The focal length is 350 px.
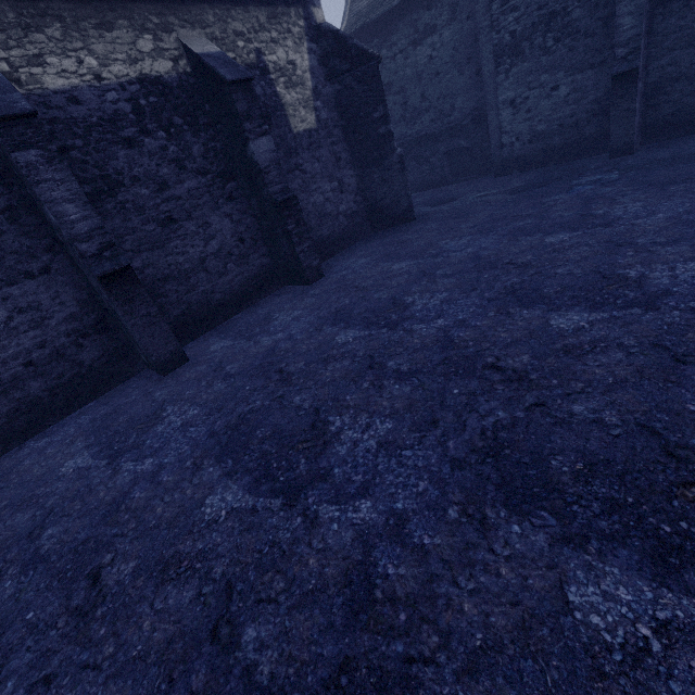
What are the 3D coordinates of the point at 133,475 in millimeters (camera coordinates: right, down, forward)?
(-2847, 1694, 4613)

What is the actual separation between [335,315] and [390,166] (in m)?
7.22

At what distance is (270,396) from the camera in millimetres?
5203

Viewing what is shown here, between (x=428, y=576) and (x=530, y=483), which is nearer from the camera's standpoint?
(x=428, y=576)

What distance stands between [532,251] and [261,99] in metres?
7.92

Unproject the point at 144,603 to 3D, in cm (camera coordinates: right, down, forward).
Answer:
(-173, 218, 297)

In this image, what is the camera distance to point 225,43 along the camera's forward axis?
27.5 feet

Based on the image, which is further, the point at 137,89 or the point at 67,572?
the point at 137,89

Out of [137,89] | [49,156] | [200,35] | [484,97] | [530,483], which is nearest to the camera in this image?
[530,483]

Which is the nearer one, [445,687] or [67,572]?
[445,687]

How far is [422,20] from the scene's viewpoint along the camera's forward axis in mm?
13641

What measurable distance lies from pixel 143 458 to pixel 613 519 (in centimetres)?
530

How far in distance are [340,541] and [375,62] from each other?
1244 cm

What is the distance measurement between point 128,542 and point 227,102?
865 cm

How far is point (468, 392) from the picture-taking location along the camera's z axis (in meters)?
3.93

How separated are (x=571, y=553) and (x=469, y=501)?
73cm

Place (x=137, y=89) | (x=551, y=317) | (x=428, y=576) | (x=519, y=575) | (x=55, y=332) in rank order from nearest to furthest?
(x=519, y=575) < (x=428, y=576) < (x=551, y=317) < (x=55, y=332) < (x=137, y=89)

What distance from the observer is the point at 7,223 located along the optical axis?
614 cm

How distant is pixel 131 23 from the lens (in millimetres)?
7059

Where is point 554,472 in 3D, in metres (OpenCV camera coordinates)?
(1.67, 1.01, 2.80)

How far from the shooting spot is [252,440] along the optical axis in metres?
4.44

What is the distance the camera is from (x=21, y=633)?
3096mm

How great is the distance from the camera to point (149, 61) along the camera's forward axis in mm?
7344
